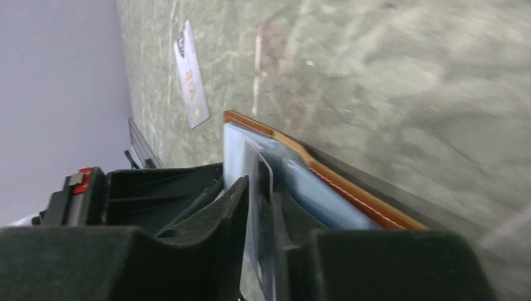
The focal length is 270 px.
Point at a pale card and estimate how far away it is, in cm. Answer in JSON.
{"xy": [191, 85], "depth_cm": 25.0}
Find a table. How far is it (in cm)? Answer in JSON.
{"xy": [406, 75], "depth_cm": 8.6}
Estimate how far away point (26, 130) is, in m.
0.538
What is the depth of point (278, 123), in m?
0.148
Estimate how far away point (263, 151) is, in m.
0.149
